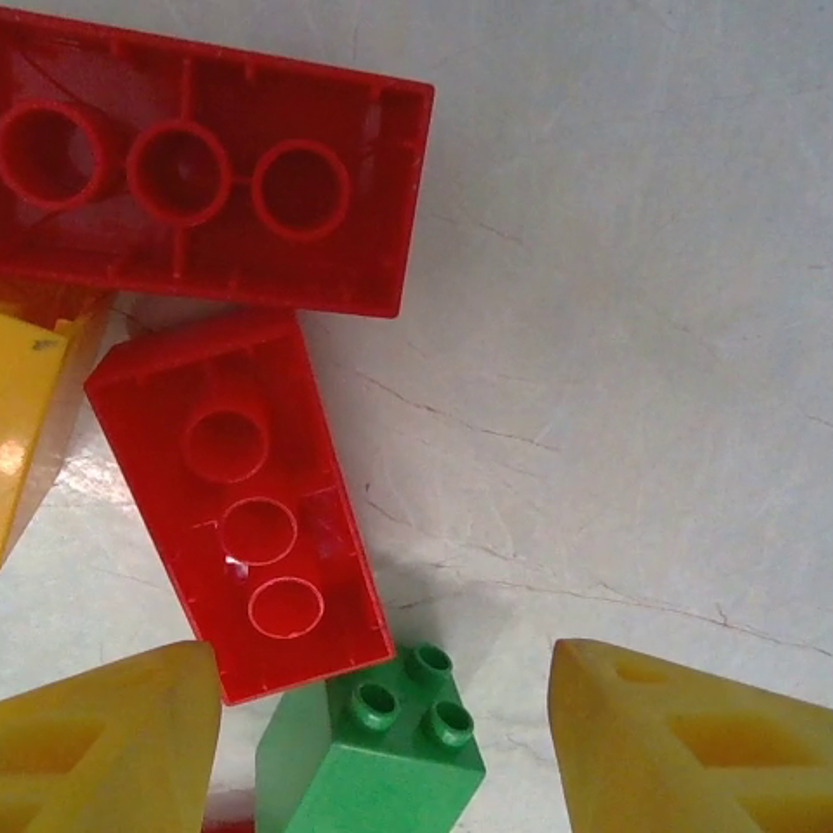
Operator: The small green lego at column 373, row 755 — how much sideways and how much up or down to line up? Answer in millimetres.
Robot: Move 1 millimeter left and 33 millimeters down to align with the small green lego at column 373, row 755.
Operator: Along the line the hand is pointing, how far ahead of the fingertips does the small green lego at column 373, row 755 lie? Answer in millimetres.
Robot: Roughly 13 millimeters ahead of the tips.
